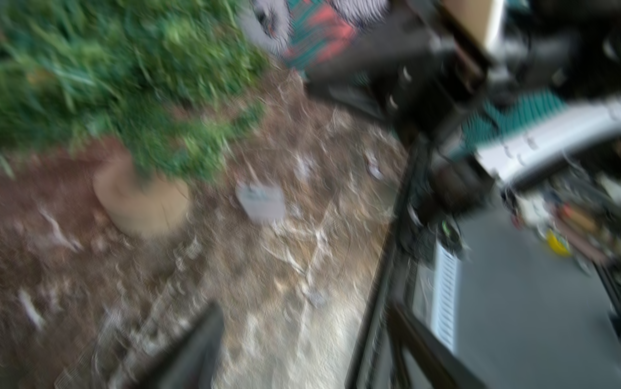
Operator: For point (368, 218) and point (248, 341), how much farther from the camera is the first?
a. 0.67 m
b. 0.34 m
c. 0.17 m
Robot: c.
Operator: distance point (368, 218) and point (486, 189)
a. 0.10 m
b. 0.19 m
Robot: b.
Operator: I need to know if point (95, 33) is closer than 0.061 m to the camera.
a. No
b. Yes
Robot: a.
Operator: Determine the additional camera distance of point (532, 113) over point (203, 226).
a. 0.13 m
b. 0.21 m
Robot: b.
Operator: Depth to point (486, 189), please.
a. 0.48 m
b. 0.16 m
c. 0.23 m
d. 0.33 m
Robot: d.
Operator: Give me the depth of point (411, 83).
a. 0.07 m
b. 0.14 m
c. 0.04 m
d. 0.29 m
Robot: b.
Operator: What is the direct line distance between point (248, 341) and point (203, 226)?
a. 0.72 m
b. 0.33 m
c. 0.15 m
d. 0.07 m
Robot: c.
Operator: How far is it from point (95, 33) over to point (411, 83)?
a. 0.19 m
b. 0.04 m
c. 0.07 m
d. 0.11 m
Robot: a.
